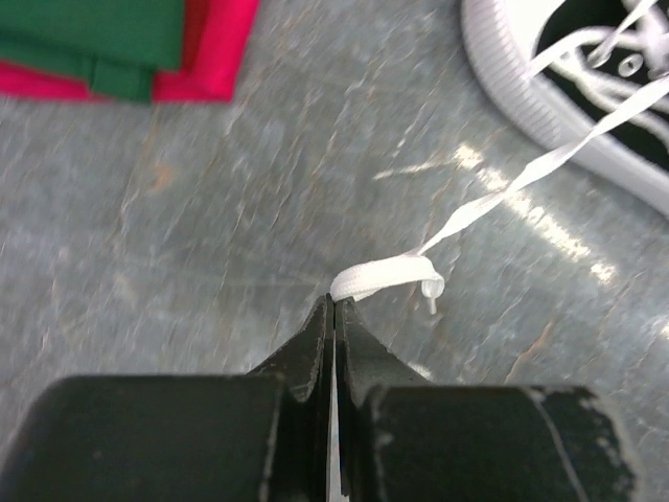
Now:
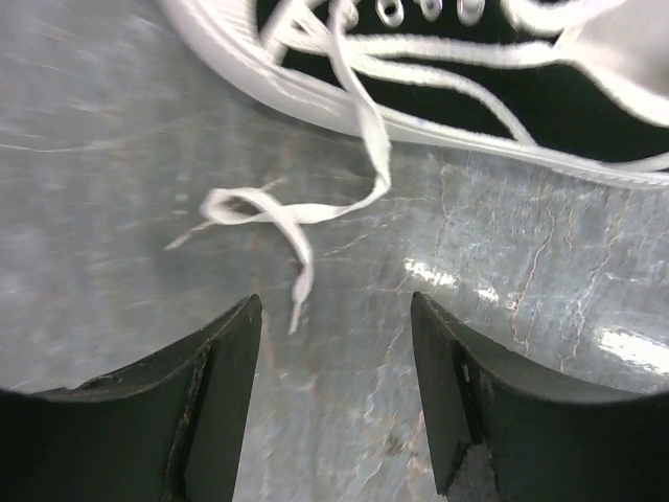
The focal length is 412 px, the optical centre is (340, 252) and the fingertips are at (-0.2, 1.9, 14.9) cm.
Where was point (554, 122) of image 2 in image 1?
out of view
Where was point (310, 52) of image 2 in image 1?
[561, 74]
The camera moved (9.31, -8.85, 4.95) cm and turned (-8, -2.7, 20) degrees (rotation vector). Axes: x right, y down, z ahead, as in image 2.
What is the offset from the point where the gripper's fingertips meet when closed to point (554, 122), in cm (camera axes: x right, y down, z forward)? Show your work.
Same point in image 1: out of view, so can't triangulate
Depth ≈ 13.3 cm
Right of the camera = (x - centre x) * depth / focal length = (554 - 340) * 13.3 / 412 = 6.9 cm
Down from the camera = (y - centre y) * depth / focal length = (122 - 252) * 13.3 / 412 = -4.2 cm
Offset = (right, down, depth) - fingertips = (6.9, -4.2, 13.3) - (-0.2, 1.9, 14.9) = (7.1, -6.1, -1.6) cm
Would closing now pinch that exact spot? no
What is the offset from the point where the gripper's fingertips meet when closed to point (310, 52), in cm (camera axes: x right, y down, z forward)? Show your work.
Same point in image 1: (561, 74)
Lens distortion: small
Without the rotation = (561, 74) rotated by (8, 2.7, -20) degrees = (513, -82)
Shift in x = 513 - 310 = 203 px
Pixels from centre = 513 - 340 = 173 px
Depth = (focal length * move right - pixels from centre * move ahead) / shift = (412 * 9.31 - 173 * 4.95) / 203 = (3835.72 - 856.35) / 203 = 2979.37 / 203 = 14.7 cm
Right of the camera = (x - centre x) * depth / focal length = (310 - 340) * 14.7 / 412 = -1.1 cm
Down from the camera = (y - centre y) * depth / focal length = (52 - 252) * 14.7 / 412 = -7.1 cm
Offset = (right, down, depth) - fingertips = (-1.1, -7.1, 14.7) - (-0.2, 1.9, 14.9) = (-0.9, -9.0, -0.2) cm
Would closing now pinch that exact spot? no
